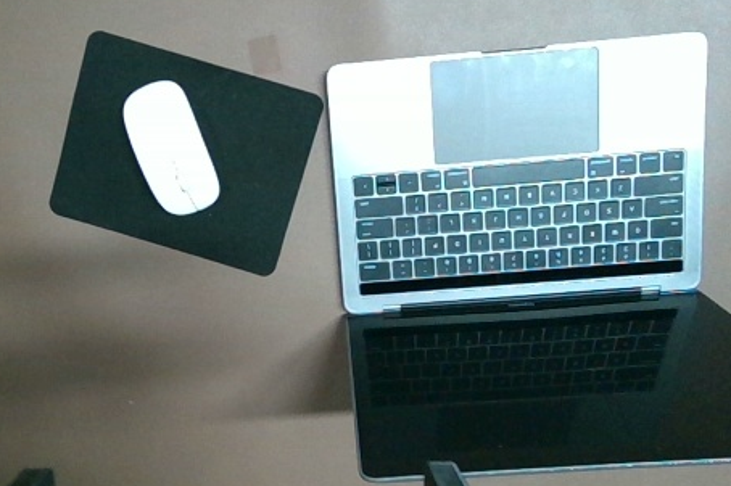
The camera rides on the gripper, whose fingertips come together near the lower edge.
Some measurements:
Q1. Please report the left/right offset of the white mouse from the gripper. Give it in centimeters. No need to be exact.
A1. 9 to the left

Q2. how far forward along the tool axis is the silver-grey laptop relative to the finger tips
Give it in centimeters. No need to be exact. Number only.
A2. 36

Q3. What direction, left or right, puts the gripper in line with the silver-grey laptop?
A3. right

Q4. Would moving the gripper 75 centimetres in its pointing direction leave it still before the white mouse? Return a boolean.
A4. False

